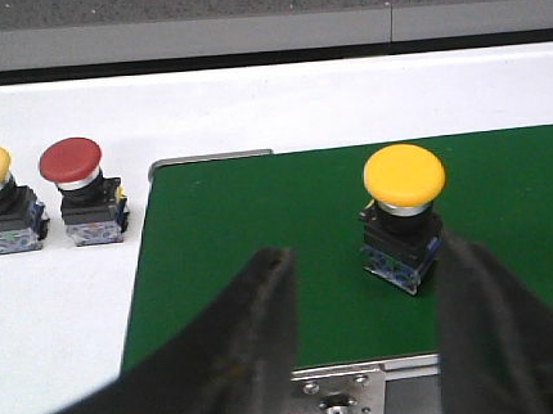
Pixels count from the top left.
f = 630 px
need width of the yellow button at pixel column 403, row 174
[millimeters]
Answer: Just about 37mm.
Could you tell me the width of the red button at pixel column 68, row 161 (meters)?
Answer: 0.038m or so.
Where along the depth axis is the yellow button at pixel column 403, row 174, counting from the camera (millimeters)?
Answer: Around 294mm.
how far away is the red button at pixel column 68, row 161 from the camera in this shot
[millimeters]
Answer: Maybe 405mm.
